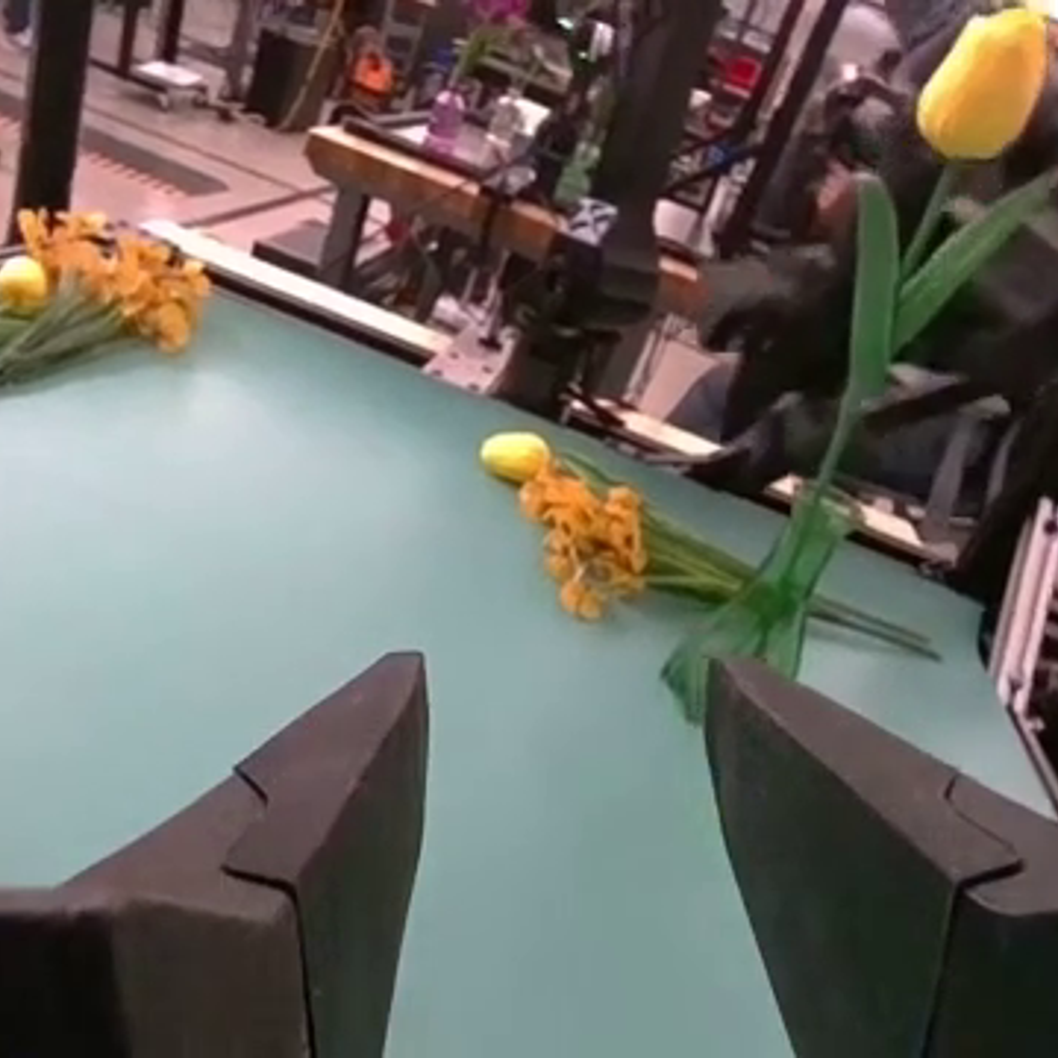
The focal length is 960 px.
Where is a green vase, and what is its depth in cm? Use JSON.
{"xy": [756, 627], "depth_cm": 48.8}
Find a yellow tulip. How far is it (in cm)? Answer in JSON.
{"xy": [977, 98], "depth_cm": 39.8}
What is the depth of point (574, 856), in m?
0.382
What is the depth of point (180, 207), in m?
3.776
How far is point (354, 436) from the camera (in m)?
0.636
